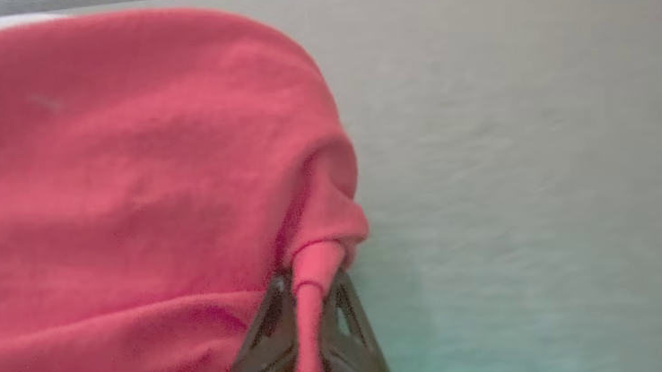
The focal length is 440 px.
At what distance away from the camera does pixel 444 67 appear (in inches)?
8.27

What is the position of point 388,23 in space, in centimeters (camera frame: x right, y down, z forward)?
(3.0, -8.3, 24.6)

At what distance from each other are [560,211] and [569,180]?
0.056 ft

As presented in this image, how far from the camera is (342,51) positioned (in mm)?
225

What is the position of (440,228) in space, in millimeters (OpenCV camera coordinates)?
(33, 13, 134)

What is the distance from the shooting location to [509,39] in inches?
8.99

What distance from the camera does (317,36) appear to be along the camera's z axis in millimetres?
238

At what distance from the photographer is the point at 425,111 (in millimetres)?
183

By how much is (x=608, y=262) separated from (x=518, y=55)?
0.400 feet

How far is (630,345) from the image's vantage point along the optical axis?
10.8cm

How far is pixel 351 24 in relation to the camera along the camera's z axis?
0.248 metres

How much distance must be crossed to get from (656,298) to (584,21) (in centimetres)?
17.3

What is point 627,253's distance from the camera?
5.11 inches

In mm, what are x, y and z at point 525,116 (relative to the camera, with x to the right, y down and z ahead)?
(75, -26, 180)

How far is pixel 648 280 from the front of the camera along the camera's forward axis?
0.404 ft
